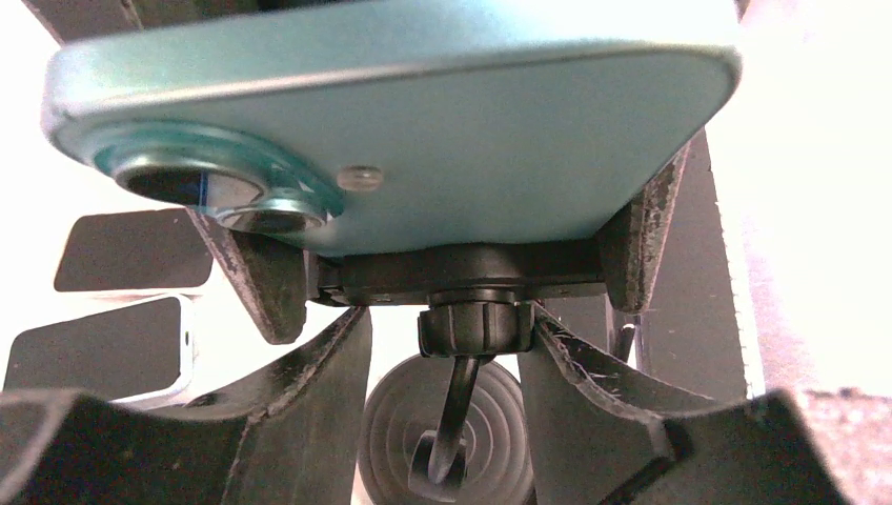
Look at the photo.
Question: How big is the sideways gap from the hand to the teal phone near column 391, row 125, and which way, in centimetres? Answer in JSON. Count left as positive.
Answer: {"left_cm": 0.4}

